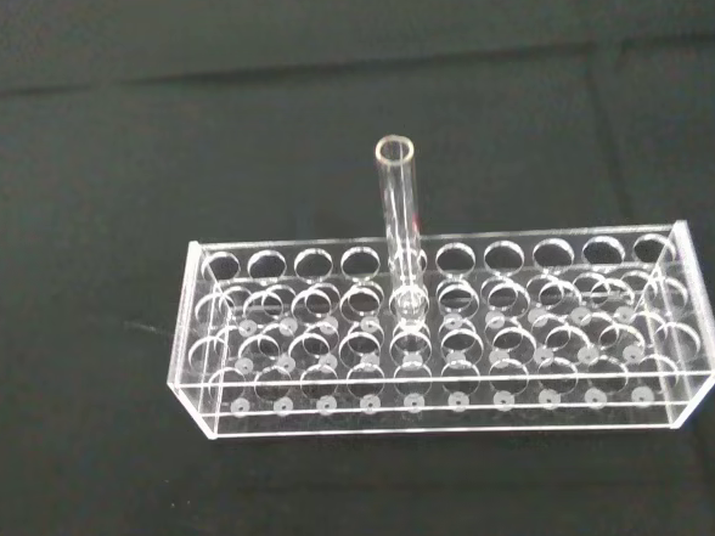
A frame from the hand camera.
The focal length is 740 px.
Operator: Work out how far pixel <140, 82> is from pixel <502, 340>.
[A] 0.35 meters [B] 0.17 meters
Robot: A
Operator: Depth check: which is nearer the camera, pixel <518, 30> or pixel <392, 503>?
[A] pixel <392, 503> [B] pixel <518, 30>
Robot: A
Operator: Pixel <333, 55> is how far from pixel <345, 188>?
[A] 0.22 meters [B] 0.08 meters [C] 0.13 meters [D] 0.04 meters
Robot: C
